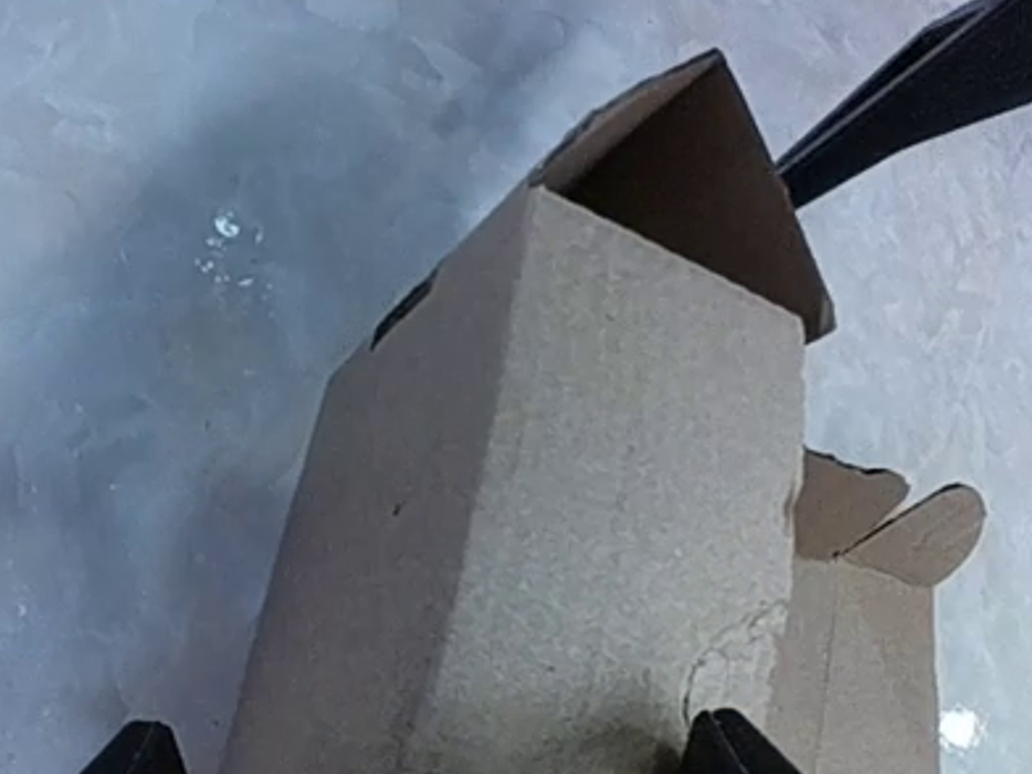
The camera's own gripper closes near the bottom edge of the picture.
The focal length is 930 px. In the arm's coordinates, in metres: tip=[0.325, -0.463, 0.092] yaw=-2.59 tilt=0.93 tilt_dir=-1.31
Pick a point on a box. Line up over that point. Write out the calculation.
Box: pixel (569, 538)
Going straight down, the gripper lands at: (429, 762)
Offset right in the image ≈ 0.013 m
Offset up in the image ≈ 0.024 m
Image right, in the arm's axes = (cos(yaw), sin(yaw)) = (cos(-2.59), sin(-2.59)) = (-0.852, -0.524)
Image up, in the arm's axes = (-sin(yaw), cos(yaw)) = (0.524, -0.852)
Move = offset right * image right + offset up * image up = 0.013 * (-0.852, -0.524) + 0.024 * (0.524, -0.852) = (0.002, -0.027) m
Target = tip + move = (0.325, -0.463) + (0.002, -0.027) = (0.327, -0.490) m
Length of the move = sqrt(0.002^2 + (-0.027)^2) = 0.027 m
Lined up already (within 0.02 m)? 0.027 >= 0.02, so no
